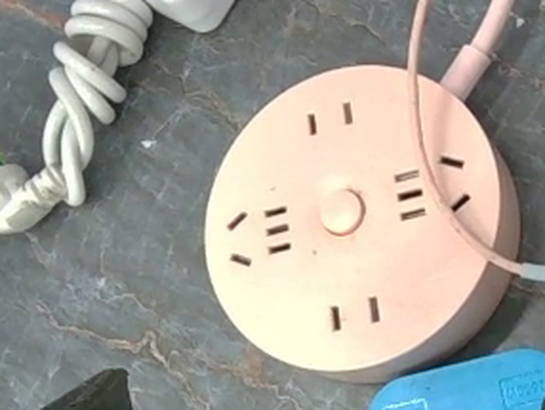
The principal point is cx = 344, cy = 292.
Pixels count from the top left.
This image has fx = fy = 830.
Determine the vector, in cm, from the camera's origin to the round pink socket, with components along x right, y down, z forward.
Answer: 0.5, -1.8, 25.5
